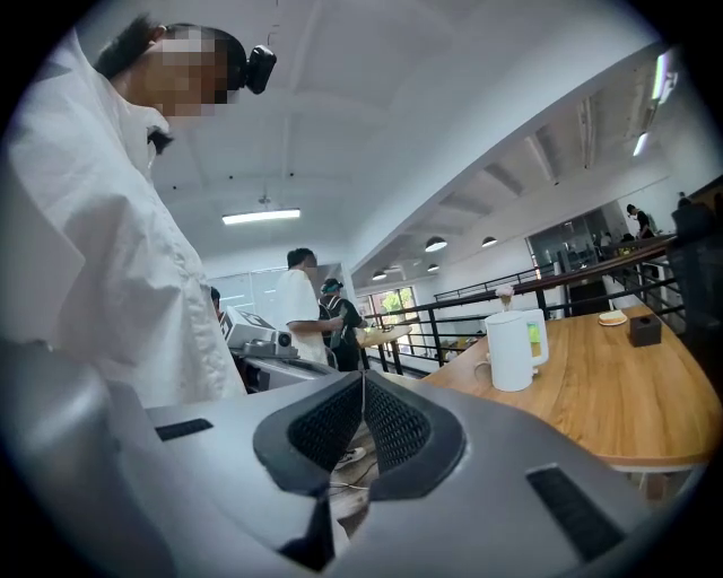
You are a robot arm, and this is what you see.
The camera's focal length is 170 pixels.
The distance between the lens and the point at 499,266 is 199.9 in.
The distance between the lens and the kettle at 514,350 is 16.1 in.
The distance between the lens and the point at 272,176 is 100.2 in.
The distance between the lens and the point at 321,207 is 146.1 in.
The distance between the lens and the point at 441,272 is 284.8 in.
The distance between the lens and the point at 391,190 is 93.1 in.
